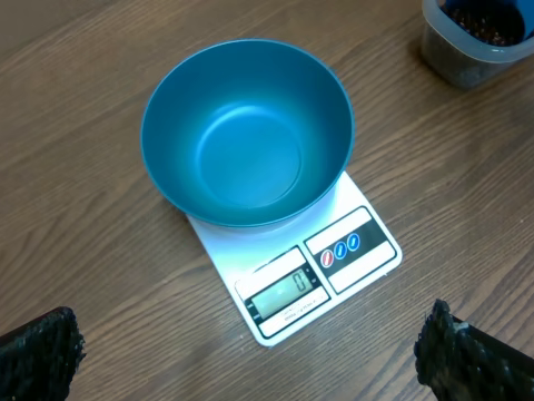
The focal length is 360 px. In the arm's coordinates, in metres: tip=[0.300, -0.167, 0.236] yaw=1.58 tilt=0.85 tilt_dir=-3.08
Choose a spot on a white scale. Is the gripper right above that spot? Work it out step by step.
White scale: at (295, 265)
Spot straight below the gripper: (270, 343)
Gap right in the image ≈ 0.023 m
Gap up in the image ≈ 0.065 m
Image right, in the arm's axes = (cos(yaw), sin(yaw)) = (cos(1.58), sin(1.58)) = (-0.009, 1.000)
Image up, in the arm's axes = (-sin(yaw), cos(yaw)) = (-1.000, -0.009)
Move = gap right * image right + gap up * image up = 0.023 * (-0.009, 1.000) + 0.065 * (-1.000, -0.009) = (-0.065, 0.022) m
New position = tip + move = (0.300, -0.167) + (-0.065, 0.022) = (0.235, -0.145) m
Length of the move = sqrt((-0.065)^2 + 0.022^2) = 0.069 m
Lined up (within 0.02 m)? 0.069 >= 0.02, so no
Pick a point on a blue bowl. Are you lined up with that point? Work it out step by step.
Blue bowl: at (248, 124)
Spot straight below the gripper: (270, 343)
Gap right in the image ≈ -0.019 m
Gap up in the image ≈ 0.198 m
Image right, in the arm's axes = (cos(yaw), sin(yaw)) = (cos(1.58), sin(1.58)) = (-0.009, 1.000)
Image up, in the arm's axes = (-sin(yaw), cos(yaw)) = (-1.000, -0.009)
Move = gap right * image right + gap up * image up = -0.019 * (-0.009, 1.000) + 0.198 * (-1.000, -0.009) = (-0.198, -0.021) m
New position = tip + move = (0.300, -0.167) + (-0.198, -0.021) = (0.102, -0.188) m
Length of the move = sqrt((-0.198)^2 + (-0.021)^2) = 0.199 m
Lined up (within 0.02 m)? 0.199 >= 0.02, so no
